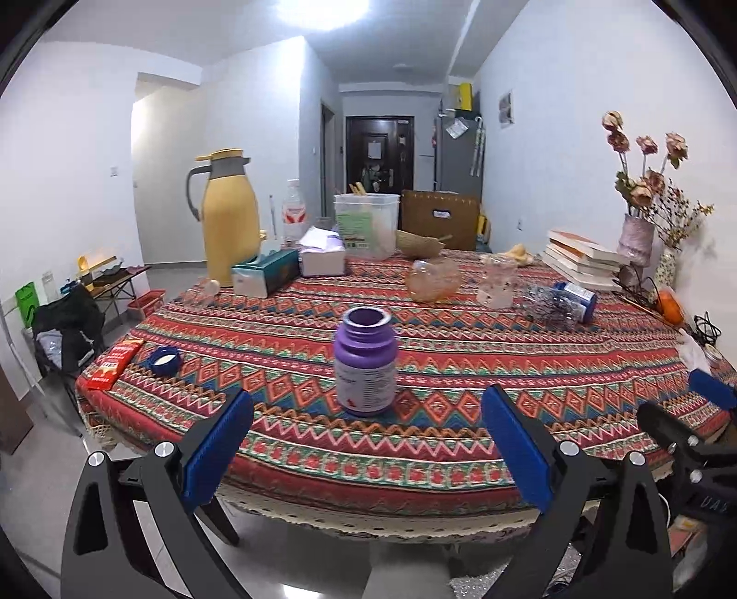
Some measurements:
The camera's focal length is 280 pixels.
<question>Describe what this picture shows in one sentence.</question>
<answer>An open gripper faces a table with a patterned cloth, where an open purple bottle stands in front of a jug, boxes, clear jars, a stack of books and vases of flowers in a white-walled room.</answer>
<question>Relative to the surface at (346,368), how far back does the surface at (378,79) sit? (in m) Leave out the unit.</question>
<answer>3.23</answer>
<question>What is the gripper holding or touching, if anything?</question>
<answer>The gripper is open and isn't holding anything.</answer>
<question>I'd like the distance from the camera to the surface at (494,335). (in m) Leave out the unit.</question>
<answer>0.41</answer>
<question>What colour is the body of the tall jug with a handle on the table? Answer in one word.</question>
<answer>Yellow</answer>
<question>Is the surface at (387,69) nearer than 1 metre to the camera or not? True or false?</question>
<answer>False.</answer>
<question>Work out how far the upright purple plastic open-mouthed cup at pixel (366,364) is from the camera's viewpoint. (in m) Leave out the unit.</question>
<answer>0.24</answer>
